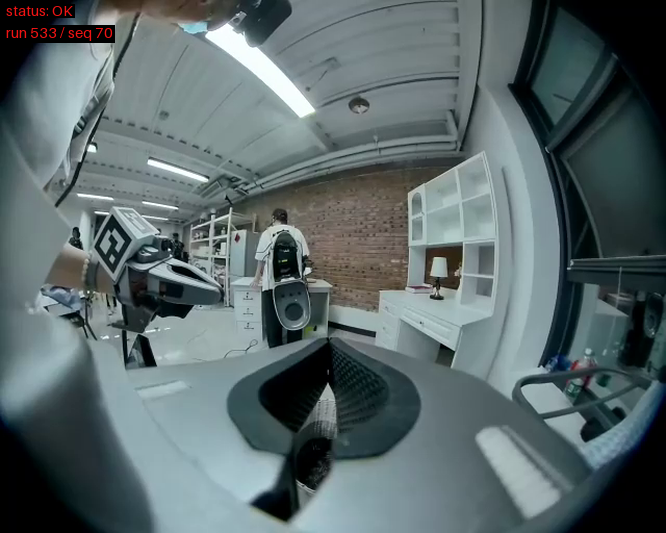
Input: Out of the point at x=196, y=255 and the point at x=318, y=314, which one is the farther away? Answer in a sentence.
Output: My answer is the point at x=196, y=255.
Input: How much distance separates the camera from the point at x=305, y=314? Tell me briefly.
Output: 4.6 feet or so.
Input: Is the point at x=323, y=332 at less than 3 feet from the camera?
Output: no
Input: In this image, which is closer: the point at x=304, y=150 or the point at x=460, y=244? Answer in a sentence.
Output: The nearer one is the point at x=460, y=244.
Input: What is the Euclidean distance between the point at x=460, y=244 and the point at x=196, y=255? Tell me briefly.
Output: Around 16.9 feet, point to point.
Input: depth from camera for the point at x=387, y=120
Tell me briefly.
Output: 5.0 feet.
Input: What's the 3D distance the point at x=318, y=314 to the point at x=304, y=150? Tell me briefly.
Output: About 8.4 feet, straight-line.
